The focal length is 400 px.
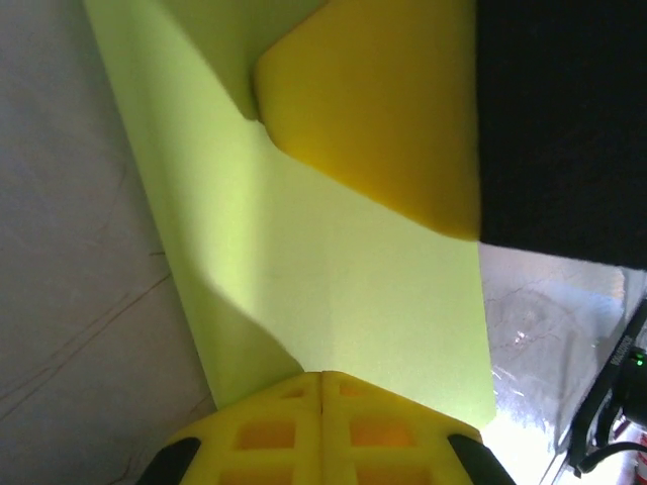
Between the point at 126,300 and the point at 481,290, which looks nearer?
the point at 126,300

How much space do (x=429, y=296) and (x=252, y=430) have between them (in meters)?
0.069

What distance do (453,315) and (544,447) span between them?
200 millimetres

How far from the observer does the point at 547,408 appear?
0.244m

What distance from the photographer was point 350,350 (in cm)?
10.0

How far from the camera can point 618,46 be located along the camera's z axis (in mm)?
35

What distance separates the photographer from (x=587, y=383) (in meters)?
0.311

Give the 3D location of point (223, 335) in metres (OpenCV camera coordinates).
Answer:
(-0.017, 0.017, 0.074)

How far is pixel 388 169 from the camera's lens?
5.1 centimetres

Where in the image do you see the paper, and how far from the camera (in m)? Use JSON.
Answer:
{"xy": [334, 273], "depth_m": 0.090}

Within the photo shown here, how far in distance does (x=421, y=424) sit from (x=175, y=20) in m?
0.073

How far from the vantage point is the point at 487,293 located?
147 mm

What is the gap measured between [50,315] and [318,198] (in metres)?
0.051

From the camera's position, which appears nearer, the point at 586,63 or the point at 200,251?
the point at 586,63

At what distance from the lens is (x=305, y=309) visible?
8.7 cm

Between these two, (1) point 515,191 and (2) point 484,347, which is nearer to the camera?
(1) point 515,191

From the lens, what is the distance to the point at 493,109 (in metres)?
0.041

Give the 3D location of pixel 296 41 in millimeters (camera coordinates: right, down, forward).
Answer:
(-3, -27, 53)
